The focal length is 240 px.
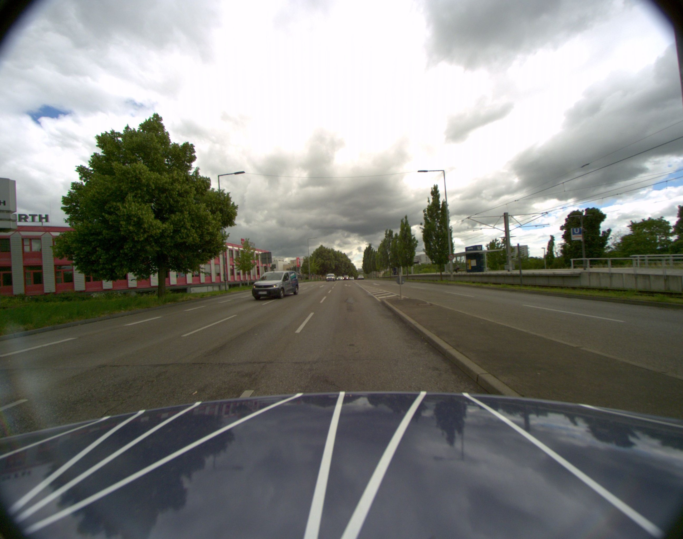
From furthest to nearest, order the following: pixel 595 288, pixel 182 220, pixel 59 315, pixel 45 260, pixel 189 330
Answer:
pixel 45 260
pixel 595 288
pixel 182 220
pixel 59 315
pixel 189 330

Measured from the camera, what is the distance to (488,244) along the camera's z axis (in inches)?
1848

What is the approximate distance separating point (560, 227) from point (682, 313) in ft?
152

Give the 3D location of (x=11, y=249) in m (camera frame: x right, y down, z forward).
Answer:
(-35.81, -2.48, 25.93)

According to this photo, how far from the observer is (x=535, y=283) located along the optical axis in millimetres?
20589

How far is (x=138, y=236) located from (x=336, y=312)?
1067 centimetres

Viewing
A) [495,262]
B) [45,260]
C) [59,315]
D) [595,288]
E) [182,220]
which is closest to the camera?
[59,315]

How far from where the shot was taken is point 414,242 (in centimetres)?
3669

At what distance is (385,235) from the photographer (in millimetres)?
48608

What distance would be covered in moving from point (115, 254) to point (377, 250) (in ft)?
168

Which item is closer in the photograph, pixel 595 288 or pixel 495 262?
pixel 595 288

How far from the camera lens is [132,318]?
11.2m

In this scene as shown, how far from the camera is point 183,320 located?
30.4 ft

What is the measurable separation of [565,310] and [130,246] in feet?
64.7

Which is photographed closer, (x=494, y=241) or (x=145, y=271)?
(x=145, y=271)

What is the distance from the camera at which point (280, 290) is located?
14655 mm

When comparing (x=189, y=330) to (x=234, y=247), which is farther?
(x=234, y=247)

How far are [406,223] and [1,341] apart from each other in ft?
123

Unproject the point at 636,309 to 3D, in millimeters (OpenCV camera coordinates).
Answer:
(9932, 1275, 8109)

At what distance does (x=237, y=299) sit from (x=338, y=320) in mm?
10723

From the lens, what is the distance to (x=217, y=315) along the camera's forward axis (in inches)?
401

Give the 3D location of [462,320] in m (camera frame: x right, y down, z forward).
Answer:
(3.50, 1.43, 7.04)

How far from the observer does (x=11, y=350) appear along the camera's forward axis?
20.7 feet
